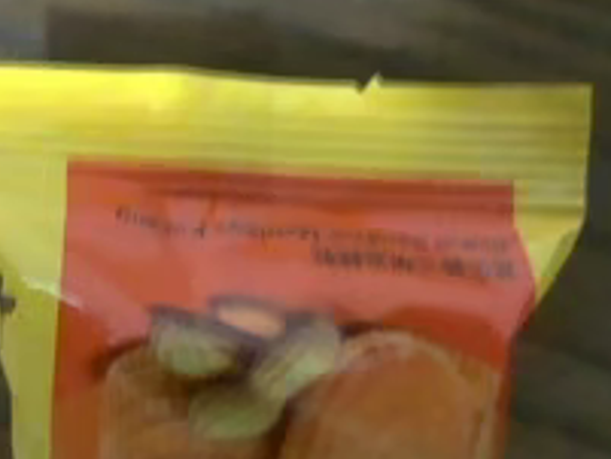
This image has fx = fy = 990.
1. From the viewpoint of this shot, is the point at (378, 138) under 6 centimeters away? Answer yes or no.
no
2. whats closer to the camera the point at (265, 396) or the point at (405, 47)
The point at (265, 396) sits closer.
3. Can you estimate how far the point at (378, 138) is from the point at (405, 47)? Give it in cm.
roughly 2.1 centimeters
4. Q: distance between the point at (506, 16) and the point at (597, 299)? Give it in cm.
Approximately 3.5 centimeters.
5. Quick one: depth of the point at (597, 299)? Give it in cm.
Depth: 12.1 centimeters.
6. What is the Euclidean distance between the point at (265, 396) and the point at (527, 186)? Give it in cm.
They're about 3.6 centimeters apart.
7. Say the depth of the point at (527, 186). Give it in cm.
Depth: 10.4 centimeters.
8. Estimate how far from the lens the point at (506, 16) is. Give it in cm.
12.0 centimeters from the camera.
